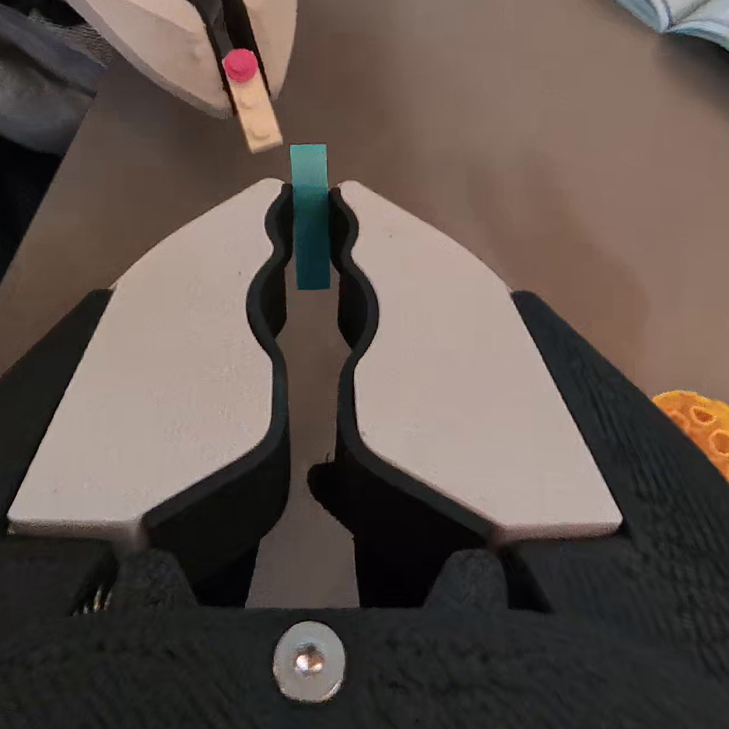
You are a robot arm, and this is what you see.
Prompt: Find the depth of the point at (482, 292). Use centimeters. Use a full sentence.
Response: The range from the camera to the point at (482, 292) is 9.7 centimeters.

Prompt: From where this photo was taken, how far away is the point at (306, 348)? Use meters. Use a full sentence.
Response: The z-distance from the camera to the point at (306, 348) is 0.214 meters.

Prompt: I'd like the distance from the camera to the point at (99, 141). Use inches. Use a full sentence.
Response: Relative to the camera, the point at (99, 141) sits at a depth of 8.8 inches.

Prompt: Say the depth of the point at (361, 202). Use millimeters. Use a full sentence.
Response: The point at (361, 202) lies at roughly 114 millimeters from the camera.

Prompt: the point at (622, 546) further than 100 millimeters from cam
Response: No.

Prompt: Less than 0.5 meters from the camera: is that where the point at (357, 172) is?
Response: Yes.

